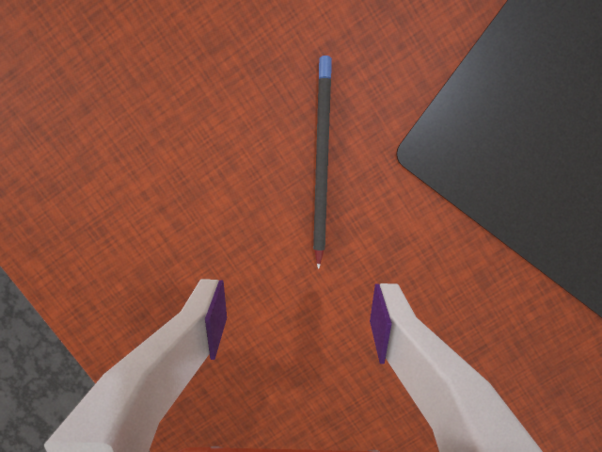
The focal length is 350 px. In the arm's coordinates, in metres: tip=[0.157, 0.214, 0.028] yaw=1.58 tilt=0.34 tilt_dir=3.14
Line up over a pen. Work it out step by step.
Pen: at (322, 155)
Spot straight below the gripper: (299, 255)
Gap right in the picture: about 0.013 m
Gap up in the picture: about 0.068 m
Picture right, in the arm's axes = (cos(yaw), sin(yaw)) = (cos(1.58), sin(1.58)) = (-0.009, 1.000)
Picture up, in the arm's axes = (-sin(yaw), cos(yaw)) = (-1.000, -0.009)
Move = gap right * picture right + gap up * picture up = 0.013 * (-0.009, 1.000) + 0.068 * (-1.000, -0.009) = (-0.068, 0.012) m
New position = tip + move = (0.157, 0.214) + (-0.068, 0.012) = (0.089, 0.226) m
Length of the move = sqrt((-0.068)^2 + 0.012^2) = 0.069 m
Lined up to begin with (within 0.02 m)? 0.069 >= 0.02, so no
